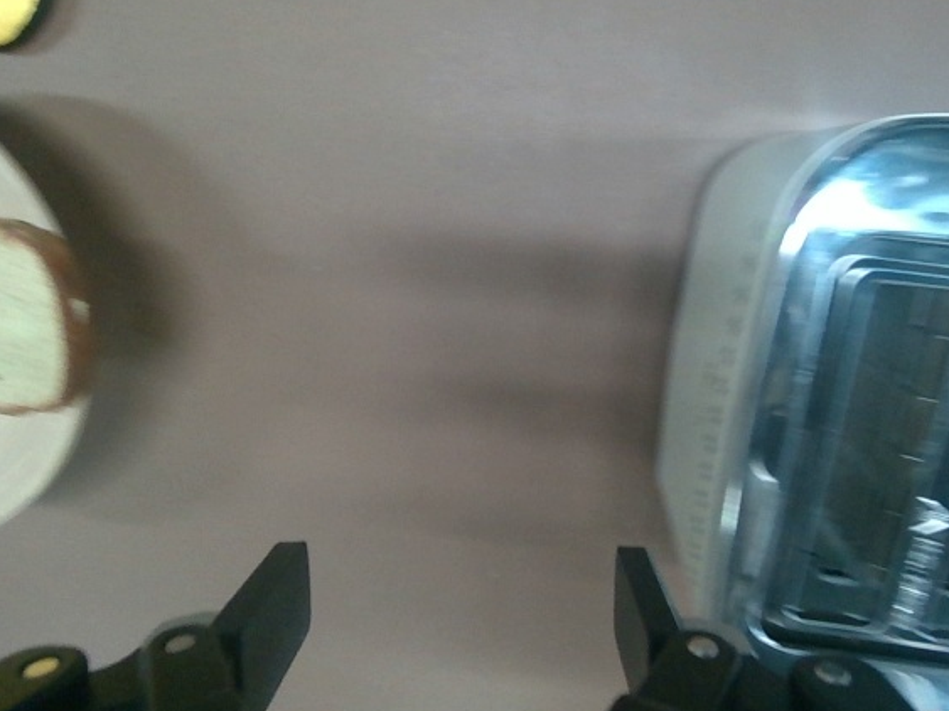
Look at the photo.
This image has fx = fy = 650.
How far is the bread near (27, 310) beyond where the jaws currently end, along the gripper axis? (Unit: m)

0.258 metres

left or right of the jaws: the bread near (27, 310)

left

Say whether I should move up or down, in my camera's view, to point at the bread near (27, 310).

up

